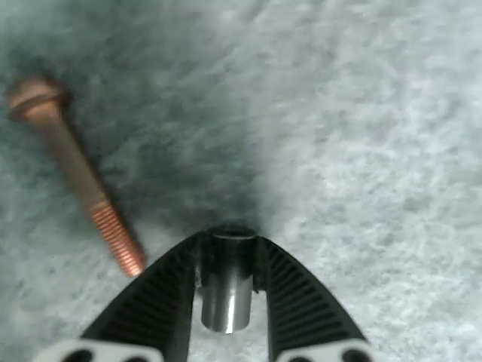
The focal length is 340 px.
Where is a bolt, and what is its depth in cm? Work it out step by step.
Pixel: (74, 177)
Edges: (21, 81), (142, 247)
Size in pixels = √((142 − 21)² + (247 − 81)²) = 205 px
Real size ≈ 6.6 cm
Depth = focal length × real size / size in pixels = 340 × 6.6 / 205 = 10.9 cm
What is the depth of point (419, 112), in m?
0.12
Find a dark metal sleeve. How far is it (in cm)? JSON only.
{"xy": [227, 294], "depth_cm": 10.9}
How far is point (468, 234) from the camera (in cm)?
12.7
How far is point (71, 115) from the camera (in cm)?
11.4
